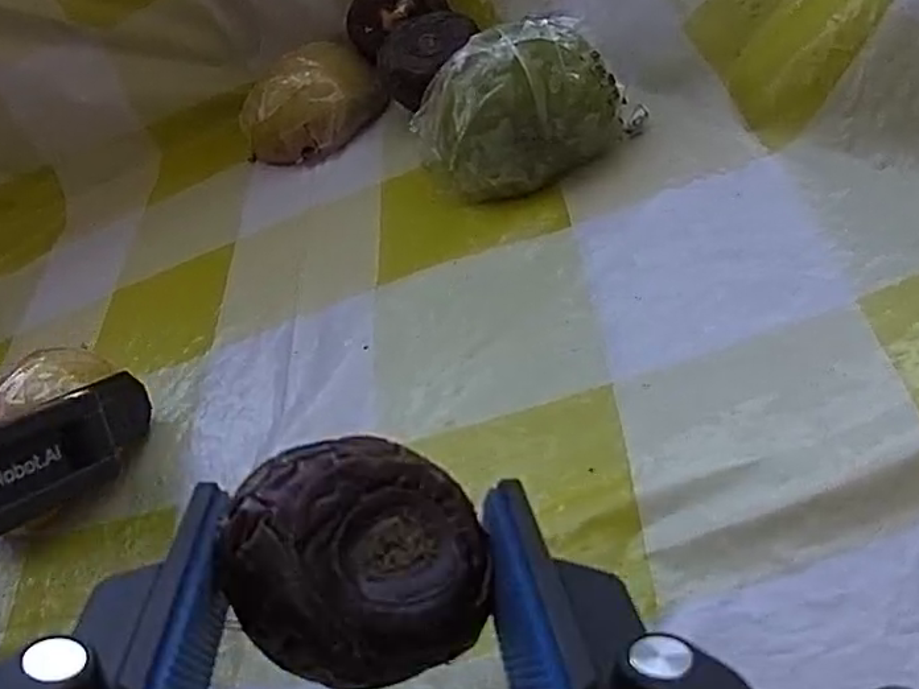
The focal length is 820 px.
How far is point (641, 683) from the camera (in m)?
0.07
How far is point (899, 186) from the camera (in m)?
0.16
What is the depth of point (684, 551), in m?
0.14
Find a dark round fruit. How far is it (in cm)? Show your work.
Location: (354, 560)
Edge pixels: (234, 613), (473, 510)
Size in the image = sqrt((473 - 234)^2 + (613 - 510)^2) = 260 px
Physical size ≈ 3.7 cm
Distance from the camera = focal length * physical size / size in the image = 820 * 3.7 / 260 = 11.7 cm
